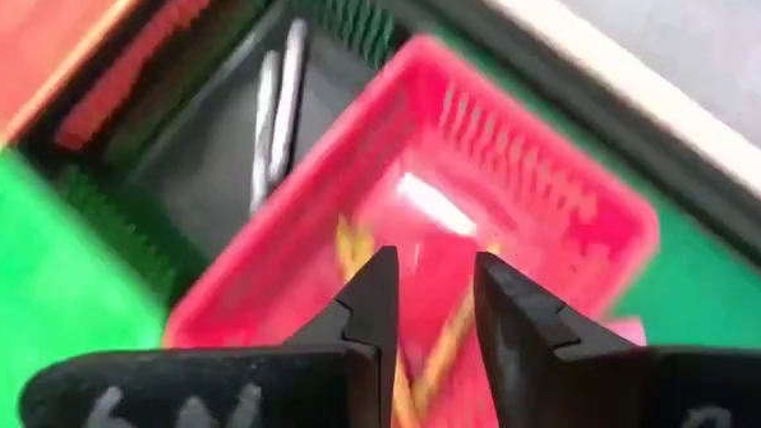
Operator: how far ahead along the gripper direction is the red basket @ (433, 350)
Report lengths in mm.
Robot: 54 millimeters
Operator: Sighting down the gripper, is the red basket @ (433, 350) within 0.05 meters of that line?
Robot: No
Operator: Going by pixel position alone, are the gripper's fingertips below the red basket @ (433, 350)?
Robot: No
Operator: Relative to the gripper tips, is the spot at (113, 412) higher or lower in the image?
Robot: Lower
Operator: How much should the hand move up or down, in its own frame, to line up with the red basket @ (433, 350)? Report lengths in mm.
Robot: Down by 72 millimeters
